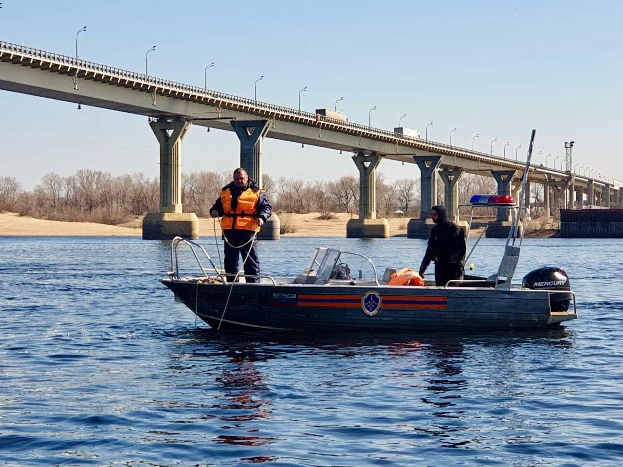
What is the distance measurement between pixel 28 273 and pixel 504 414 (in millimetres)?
28638

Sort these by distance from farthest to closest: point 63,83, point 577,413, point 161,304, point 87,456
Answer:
point 63,83, point 161,304, point 577,413, point 87,456

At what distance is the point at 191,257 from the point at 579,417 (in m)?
45.9

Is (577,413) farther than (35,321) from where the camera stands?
No

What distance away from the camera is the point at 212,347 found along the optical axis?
1456 centimetres

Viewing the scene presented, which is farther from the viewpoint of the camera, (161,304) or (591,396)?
(161,304)

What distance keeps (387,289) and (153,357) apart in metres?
4.17

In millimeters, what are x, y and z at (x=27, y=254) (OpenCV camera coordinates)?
(-17796, 1329, 55969)

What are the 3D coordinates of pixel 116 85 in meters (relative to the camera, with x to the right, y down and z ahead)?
(-15.30, -11.57, 69.81)

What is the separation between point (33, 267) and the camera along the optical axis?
40.2 m

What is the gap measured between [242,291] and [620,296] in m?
14.0

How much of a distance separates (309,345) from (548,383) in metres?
4.27

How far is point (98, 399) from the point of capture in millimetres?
10484

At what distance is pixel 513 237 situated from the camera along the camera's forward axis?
53.7 ft

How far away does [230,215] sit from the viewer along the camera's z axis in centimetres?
1587

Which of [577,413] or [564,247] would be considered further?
[564,247]

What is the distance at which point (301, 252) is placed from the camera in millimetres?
61125

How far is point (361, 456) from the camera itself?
823cm

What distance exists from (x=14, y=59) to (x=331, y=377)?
53.0 metres

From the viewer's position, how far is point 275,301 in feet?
50.7

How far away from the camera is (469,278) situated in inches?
651

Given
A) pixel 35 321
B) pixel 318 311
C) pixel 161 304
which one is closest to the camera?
pixel 318 311

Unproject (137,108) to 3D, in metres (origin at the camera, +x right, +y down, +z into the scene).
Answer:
(-14.46, -10.38, 73.88)
